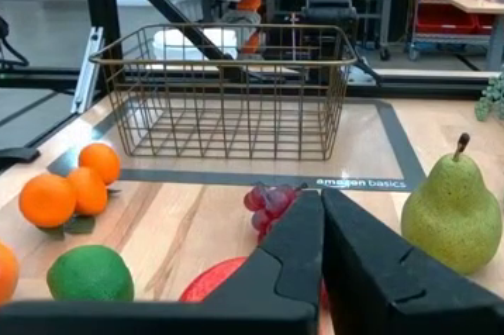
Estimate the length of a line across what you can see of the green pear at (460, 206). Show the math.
True size ≈ 6.7 cm
Endpoints: (427, 179), (500, 238)
Apparent size = √((500 − 427)² + (238 − 179)²) = 94 px
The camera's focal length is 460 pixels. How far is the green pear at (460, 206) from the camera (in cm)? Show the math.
Distance from the camera = focal length × true size / apparent size = 460 × 6.7 / 94 = 32.8 cm
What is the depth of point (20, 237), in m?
0.39
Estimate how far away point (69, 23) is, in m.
5.07
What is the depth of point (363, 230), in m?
0.08
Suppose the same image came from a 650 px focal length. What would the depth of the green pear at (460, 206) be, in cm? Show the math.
Distance from the camera = focal length × true size / apparent size = 650 × 6.7 / 94 = 46.3 cm
